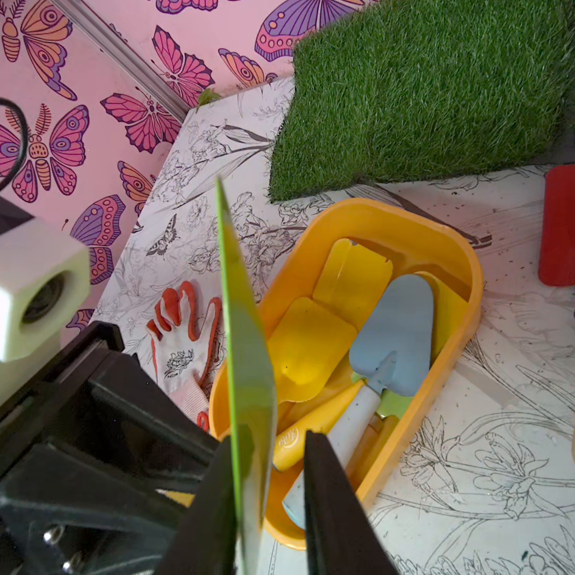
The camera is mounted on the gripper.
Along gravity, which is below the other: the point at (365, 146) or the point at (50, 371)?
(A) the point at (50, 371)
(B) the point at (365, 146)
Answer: (B)
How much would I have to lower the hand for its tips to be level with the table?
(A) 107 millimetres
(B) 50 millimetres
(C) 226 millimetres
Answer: (C)
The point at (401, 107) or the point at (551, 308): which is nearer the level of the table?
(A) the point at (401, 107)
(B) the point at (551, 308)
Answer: (B)
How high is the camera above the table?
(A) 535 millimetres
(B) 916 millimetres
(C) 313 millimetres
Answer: (C)
